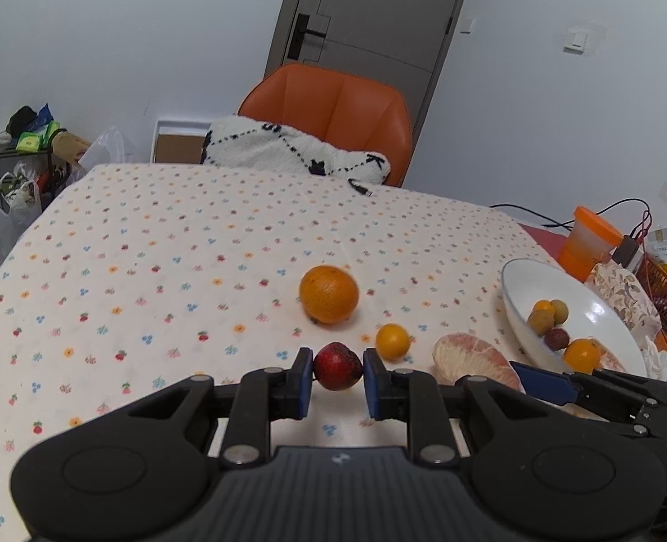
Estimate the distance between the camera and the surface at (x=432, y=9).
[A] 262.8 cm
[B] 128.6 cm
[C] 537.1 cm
B
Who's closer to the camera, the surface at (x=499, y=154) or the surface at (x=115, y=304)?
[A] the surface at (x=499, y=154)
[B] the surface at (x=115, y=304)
B
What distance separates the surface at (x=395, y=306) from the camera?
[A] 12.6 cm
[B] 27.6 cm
B
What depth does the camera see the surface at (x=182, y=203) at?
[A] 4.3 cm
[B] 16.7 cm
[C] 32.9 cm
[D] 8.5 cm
C
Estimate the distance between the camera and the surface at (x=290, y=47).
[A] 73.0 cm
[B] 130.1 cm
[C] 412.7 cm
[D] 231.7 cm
B
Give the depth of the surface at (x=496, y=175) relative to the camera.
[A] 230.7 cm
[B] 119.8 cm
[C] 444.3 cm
B
